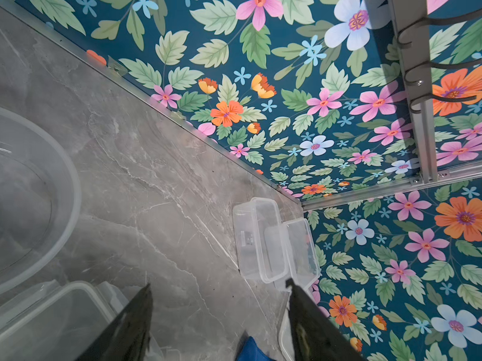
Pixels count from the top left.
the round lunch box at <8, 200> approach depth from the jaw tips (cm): 13.3
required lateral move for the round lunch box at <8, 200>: left
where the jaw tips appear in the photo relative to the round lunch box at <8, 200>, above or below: below
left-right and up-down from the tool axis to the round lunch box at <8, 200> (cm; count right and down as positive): (-24.6, 3.2)
